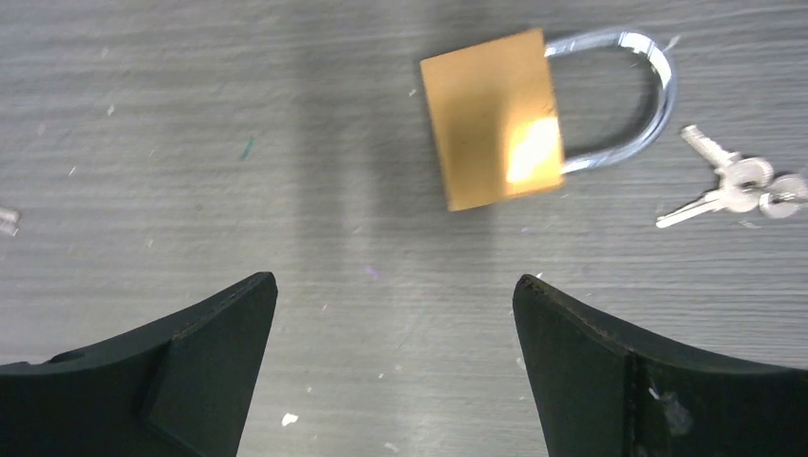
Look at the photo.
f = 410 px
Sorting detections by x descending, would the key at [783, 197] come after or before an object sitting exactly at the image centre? before
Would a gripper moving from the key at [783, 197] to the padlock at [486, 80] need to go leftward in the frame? yes
